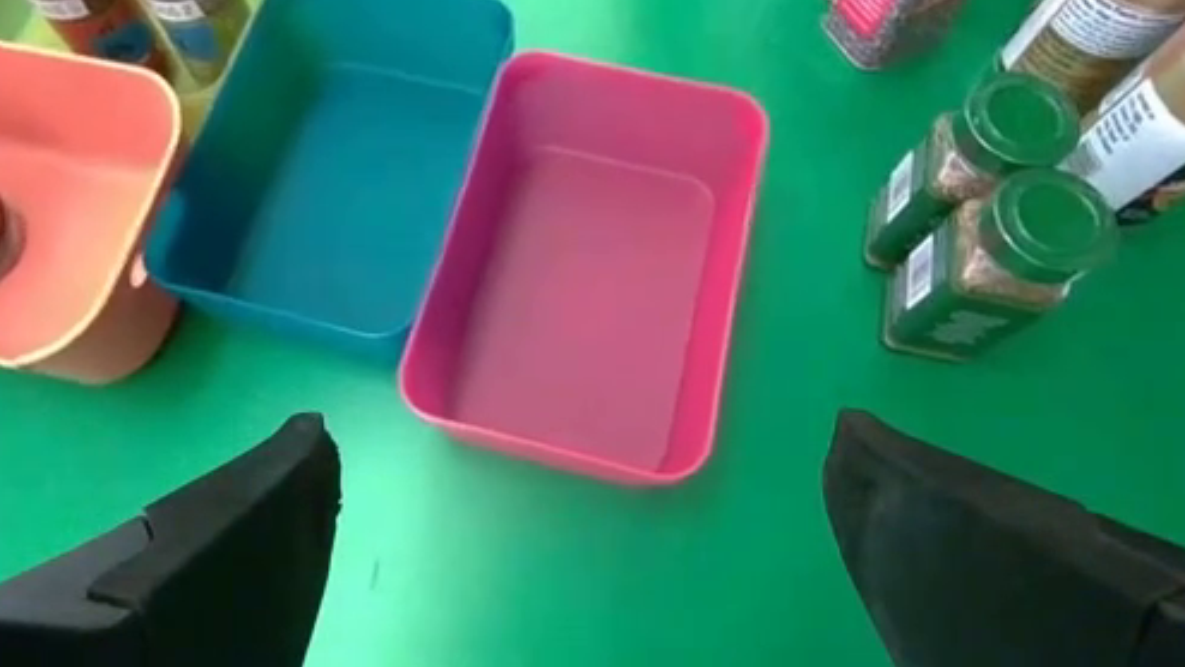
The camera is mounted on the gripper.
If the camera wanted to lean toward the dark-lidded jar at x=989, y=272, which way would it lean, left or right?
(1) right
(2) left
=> (1)
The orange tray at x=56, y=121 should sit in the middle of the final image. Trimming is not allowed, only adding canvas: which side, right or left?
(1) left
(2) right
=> (1)
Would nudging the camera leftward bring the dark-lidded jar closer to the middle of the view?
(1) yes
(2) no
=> (2)
